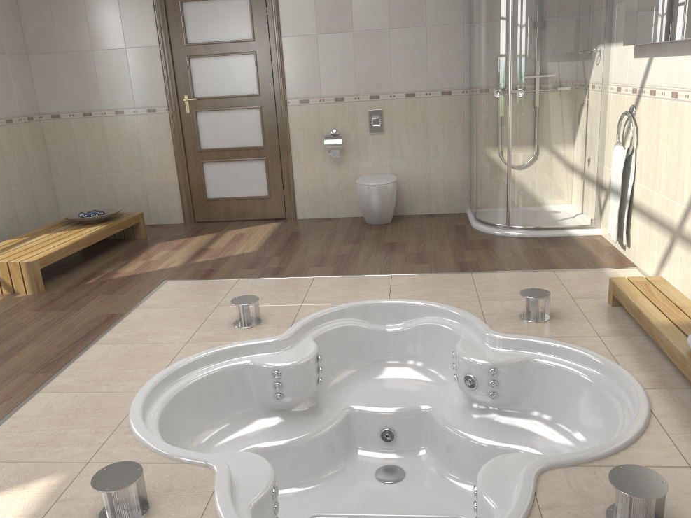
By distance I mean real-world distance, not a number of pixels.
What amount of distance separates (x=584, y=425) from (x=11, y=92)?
5104 millimetres

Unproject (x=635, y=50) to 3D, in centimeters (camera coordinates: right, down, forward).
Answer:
(175, -126, 374)

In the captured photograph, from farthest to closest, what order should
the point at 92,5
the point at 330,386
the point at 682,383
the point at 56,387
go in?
the point at 92,5
the point at 330,386
the point at 56,387
the point at 682,383

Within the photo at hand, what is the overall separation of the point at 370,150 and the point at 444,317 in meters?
2.48

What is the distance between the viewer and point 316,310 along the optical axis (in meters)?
3.44

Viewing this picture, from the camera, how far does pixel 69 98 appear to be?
557 cm

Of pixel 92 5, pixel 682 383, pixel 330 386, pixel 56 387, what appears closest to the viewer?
pixel 682 383

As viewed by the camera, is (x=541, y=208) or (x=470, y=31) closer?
(x=541, y=208)

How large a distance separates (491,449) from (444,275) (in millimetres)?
1315

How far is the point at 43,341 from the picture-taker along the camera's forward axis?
10.7 ft

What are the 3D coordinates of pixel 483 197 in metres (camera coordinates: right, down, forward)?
(1.07, -0.48, 4.83)

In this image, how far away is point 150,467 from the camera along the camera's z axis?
2120mm

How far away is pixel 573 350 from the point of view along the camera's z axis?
108 inches

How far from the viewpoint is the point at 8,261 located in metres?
4.03

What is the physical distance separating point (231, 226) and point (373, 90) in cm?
172

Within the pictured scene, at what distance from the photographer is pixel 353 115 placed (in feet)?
17.6

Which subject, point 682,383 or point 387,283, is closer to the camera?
point 682,383

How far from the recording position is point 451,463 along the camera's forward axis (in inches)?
117

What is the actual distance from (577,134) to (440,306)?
191 centimetres

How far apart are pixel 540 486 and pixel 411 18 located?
13.6ft

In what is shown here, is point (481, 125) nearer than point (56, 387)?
No

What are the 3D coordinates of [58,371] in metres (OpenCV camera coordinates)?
(-1.34, 0.52, 2.90)

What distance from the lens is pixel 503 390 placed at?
285cm
